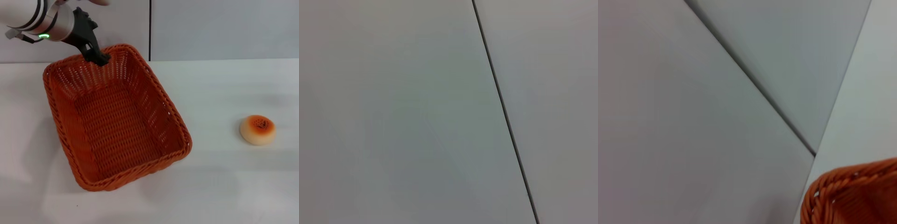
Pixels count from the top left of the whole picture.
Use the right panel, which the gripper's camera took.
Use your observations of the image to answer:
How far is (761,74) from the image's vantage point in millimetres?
248

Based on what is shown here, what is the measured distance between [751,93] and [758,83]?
0.033 ft

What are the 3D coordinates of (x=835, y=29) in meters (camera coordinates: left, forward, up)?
(-0.088, 0.350, 0.084)

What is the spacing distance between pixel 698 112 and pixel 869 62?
0.258 meters

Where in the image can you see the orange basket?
[865,208]

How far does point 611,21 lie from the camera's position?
144mm

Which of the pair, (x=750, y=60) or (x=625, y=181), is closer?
(x=625, y=181)

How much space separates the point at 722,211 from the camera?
235mm

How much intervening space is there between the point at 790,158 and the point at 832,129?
0.077 metres

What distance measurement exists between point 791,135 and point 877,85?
0.409 feet

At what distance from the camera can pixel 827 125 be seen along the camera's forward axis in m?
0.370

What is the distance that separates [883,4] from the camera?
1.366 ft

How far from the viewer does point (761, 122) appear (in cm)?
26.0

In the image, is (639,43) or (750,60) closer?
(639,43)

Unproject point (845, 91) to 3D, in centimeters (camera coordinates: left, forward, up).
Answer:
(-10.8, 38.3, 2.3)

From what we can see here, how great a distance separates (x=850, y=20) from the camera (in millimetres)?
383

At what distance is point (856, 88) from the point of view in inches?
14.86

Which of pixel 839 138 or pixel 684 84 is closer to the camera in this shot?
pixel 684 84
